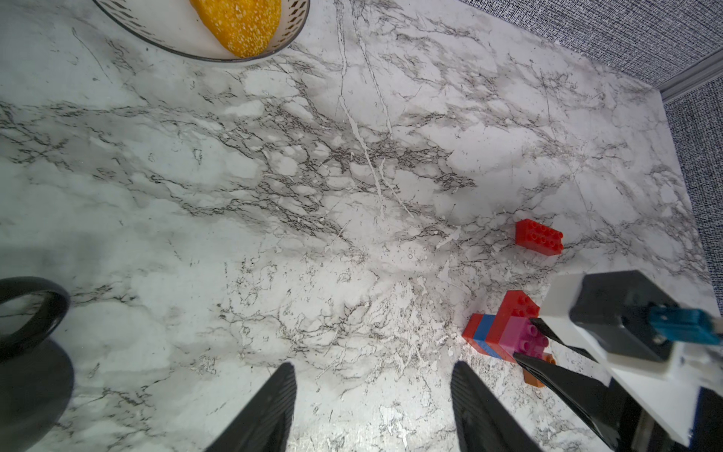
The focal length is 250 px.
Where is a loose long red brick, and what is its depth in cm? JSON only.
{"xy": [539, 236], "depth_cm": 34.1}
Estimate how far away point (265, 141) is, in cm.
26.9
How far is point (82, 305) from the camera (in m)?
0.20
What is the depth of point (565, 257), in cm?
37.3
